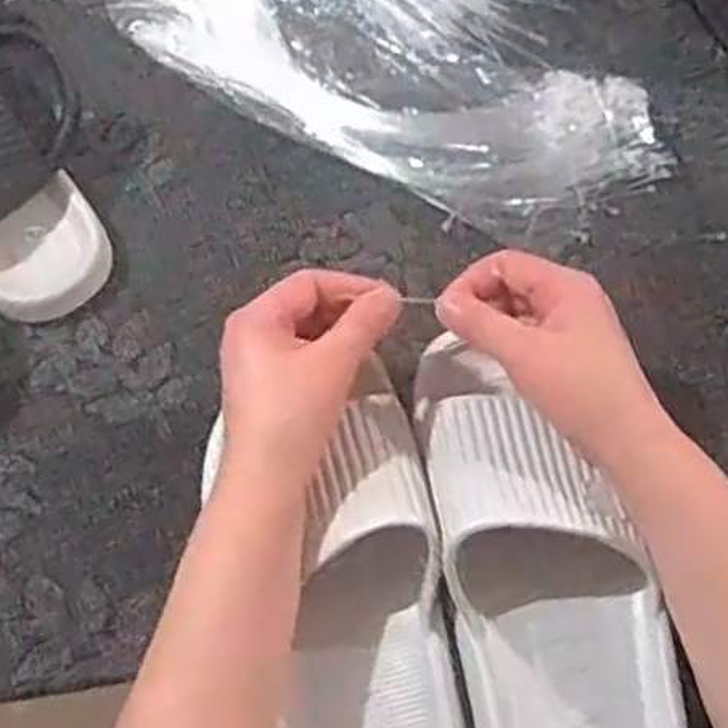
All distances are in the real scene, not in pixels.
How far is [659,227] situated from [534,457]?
0.672 ft

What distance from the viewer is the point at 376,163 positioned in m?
0.640

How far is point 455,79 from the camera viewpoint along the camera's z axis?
26.57 inches

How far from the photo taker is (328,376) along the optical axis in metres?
0.468

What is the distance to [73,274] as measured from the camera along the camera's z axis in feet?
1.981

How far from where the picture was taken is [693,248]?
607mm

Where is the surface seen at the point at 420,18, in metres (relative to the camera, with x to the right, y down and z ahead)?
(0.042, -0.257, 0.707)

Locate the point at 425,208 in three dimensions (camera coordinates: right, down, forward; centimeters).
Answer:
(3.9, -10.1, 62.2)

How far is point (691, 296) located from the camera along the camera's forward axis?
0.595 m

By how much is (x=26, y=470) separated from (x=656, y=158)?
433 millimetres

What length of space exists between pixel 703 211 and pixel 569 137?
97mm

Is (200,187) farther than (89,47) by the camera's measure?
No

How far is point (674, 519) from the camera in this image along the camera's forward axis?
462mm

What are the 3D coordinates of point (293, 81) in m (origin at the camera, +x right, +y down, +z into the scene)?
(-0.050, -0.201, 0.678)

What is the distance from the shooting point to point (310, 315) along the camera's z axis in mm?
498

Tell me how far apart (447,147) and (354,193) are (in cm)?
6.8

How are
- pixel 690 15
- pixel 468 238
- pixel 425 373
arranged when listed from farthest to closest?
pixel 690 15
pixel 468 238
pixel 425 373

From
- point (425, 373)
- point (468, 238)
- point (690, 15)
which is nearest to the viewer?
point (425, 373)

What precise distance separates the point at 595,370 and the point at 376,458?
0.115 m

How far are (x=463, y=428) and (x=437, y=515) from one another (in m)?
0.048

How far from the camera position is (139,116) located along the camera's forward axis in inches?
26.95

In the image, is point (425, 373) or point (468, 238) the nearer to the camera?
point (425, 373)

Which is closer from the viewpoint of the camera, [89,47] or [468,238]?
[468,238]
